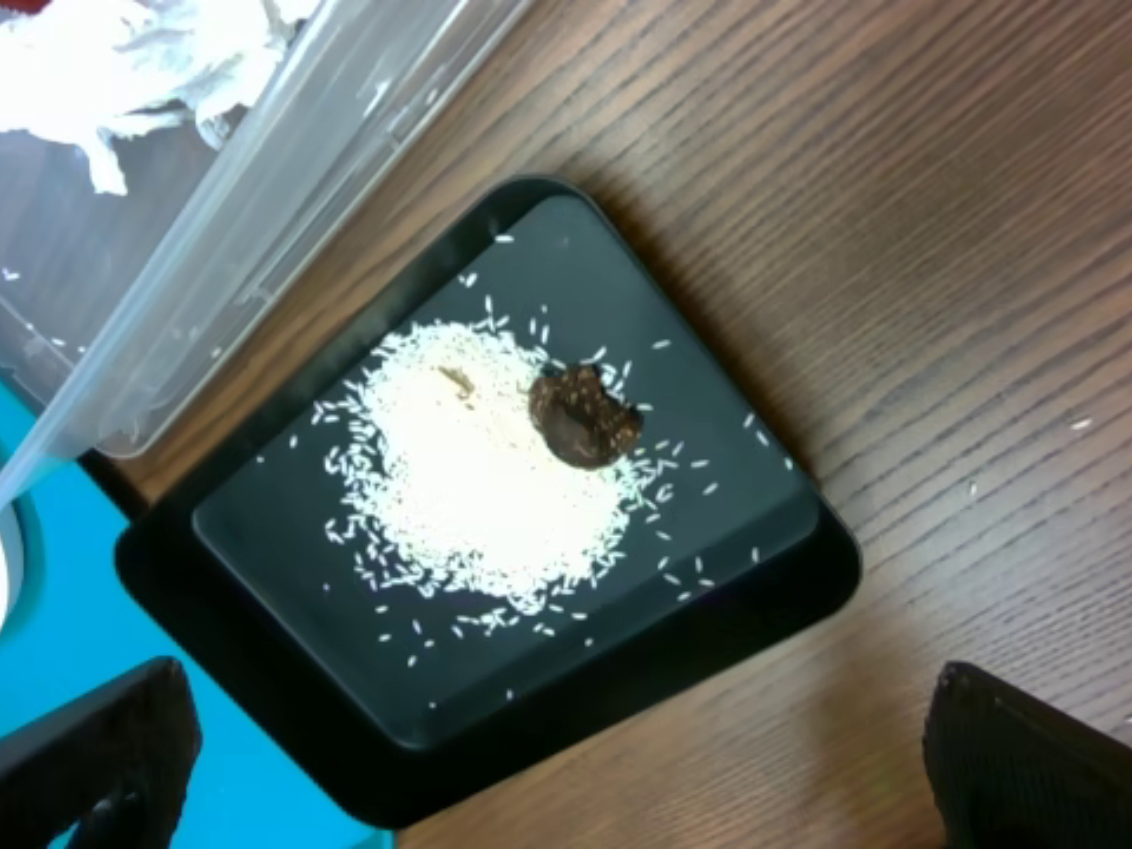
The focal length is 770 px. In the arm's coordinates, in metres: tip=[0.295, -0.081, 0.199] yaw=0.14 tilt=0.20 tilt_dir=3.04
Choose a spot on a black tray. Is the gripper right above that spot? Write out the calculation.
Black tray: pixel (404, 734)
Spot straight below the gripper: (666, 313)
Gap right in the picture ~ -0.120 m
Gap up in the picture ~ -0.222 m
Picture right, in the arm's axes = (cos(yaw), sin(yaw)) = (cos(0.14), sin(0.14)) = (0.990, 0.140)
Picture up, in the arm's axes = (-sin(yaw), cos(yaw)) = (-0.140, 0.990)
Move = gap right * picture right + gap up * picture up = -0.120 * (0.990, 0.140) + (-0.222) * (-0.140, 0.990) = (-0.088, -0.237) m
New position = tip + move = (0.295, -0.081) + (-0.088, -0.237) = (0.207, -0.318) m
Length of the move = sqrt((-0.088)**2 + (-0.237)**2) = 0.253 m
Lined up (within 0.02 m)? 0.253 >= 0.02, so no
